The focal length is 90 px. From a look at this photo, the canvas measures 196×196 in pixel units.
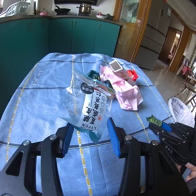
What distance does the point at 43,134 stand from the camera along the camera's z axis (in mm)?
147

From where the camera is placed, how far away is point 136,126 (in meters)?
0.207

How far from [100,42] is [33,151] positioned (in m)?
1.811

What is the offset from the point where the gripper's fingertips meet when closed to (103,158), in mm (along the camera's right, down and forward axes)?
(24, 77, 15)

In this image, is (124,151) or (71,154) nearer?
(124,151)

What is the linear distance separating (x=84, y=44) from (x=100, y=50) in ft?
1.137

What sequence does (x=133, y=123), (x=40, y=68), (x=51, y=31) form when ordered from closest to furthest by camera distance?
1. (x=133, y=123)
2. (x=40, y=68)
3. (x=51, y=31)

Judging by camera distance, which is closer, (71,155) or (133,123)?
(71,155)

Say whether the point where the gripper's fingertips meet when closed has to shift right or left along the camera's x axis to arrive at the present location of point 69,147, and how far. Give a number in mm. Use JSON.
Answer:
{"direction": "left", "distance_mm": 39}

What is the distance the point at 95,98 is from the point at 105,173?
13.5 cm

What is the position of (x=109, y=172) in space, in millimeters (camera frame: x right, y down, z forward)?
(24, 133, 126)

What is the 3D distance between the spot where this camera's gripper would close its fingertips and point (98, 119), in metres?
0.026

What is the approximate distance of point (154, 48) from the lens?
1.522 m

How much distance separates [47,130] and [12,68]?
2.441ft

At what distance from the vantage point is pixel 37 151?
6.0 cm

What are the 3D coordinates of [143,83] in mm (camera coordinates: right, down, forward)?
(195, -61, 363)

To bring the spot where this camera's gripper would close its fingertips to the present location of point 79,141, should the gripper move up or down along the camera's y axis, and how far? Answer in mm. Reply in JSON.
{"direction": "down", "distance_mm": 49}

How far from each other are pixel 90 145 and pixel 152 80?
1.856 m

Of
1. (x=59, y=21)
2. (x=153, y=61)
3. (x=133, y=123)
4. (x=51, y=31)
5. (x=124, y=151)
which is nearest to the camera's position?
(x=124, y=151)

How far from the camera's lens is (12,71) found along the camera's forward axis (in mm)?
487

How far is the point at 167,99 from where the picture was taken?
1.268 m

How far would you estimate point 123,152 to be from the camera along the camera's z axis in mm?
67

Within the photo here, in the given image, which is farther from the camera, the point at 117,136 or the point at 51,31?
the point at 51,31

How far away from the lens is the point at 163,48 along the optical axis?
3.363m

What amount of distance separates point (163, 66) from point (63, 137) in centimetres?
431.8

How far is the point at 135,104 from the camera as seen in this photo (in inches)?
8.58

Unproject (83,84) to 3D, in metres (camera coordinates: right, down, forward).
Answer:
(-0.017, -0.015, 0.107)
